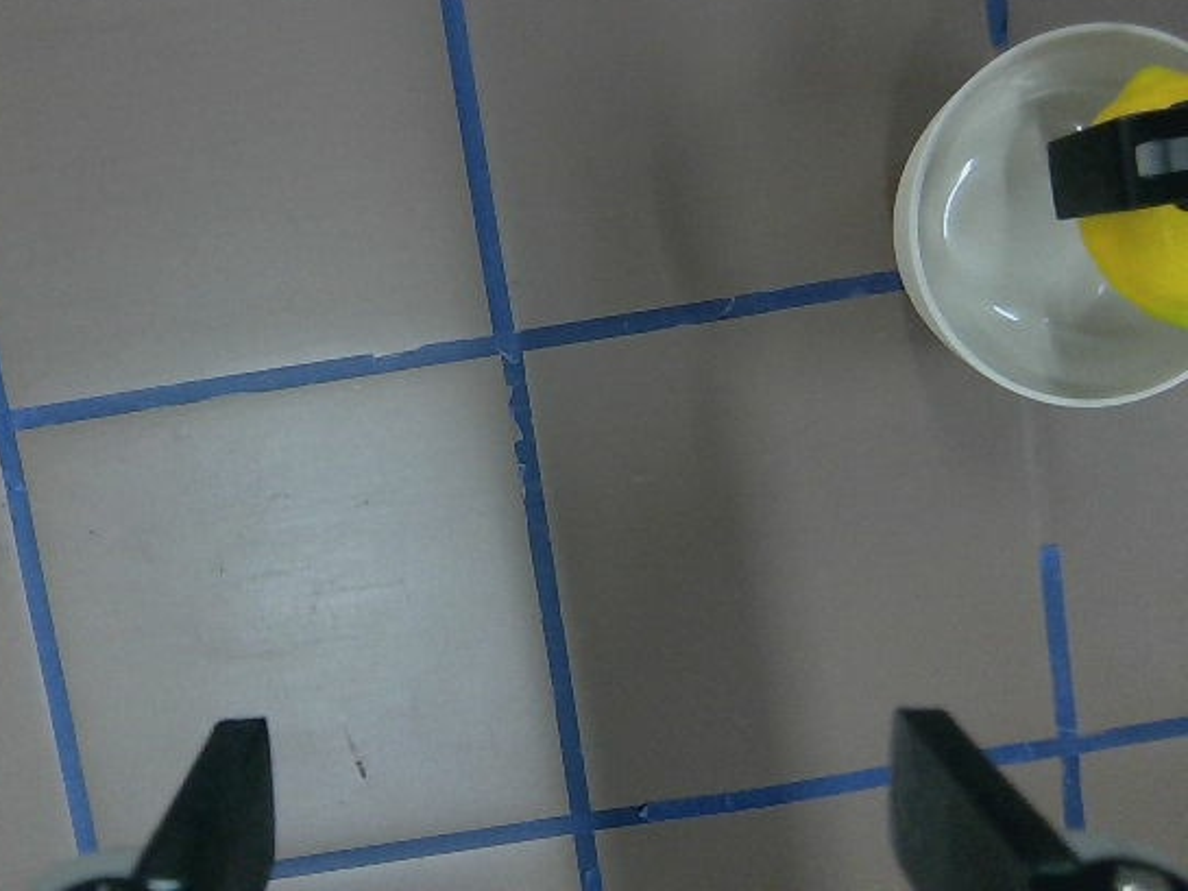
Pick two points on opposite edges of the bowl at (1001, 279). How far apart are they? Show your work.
True span ≈ 14.2 cm
Edges: (1040, 35), (1040, 399)
Span in pixels = 399 - 35 = 364 px
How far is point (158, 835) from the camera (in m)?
0.114
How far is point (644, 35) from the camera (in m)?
0.457
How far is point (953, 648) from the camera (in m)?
0.488
